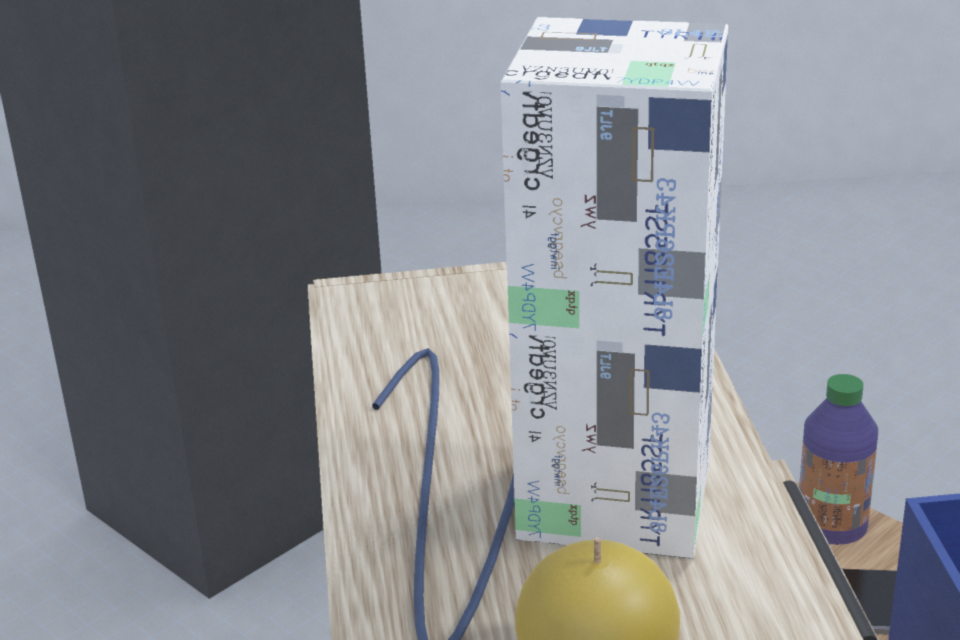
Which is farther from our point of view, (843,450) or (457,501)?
(843,450)

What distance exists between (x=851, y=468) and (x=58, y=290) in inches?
67.10

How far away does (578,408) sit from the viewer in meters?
0.625

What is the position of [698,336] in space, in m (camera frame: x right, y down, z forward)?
(0.085, 0.006, 0.596)

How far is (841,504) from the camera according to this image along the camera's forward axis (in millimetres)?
1315

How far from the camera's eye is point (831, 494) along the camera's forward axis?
1.312 m

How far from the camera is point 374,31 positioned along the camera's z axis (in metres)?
3.800

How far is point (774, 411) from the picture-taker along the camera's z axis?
123.39 inches

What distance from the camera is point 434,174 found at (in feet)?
13.130

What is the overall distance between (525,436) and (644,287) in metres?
0.089

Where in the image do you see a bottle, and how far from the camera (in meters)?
(840,461), 1.294 meters

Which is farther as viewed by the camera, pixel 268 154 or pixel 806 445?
pixel 268 154

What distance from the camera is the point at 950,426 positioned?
3.063 meters

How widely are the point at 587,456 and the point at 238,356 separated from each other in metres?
1.961

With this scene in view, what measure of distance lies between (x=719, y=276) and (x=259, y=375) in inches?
55.83

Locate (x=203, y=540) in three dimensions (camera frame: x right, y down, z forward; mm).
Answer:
(-473, 377, 2629)

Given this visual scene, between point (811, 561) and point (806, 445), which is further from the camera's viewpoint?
point (806, 445)

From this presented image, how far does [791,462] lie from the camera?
297.8cm
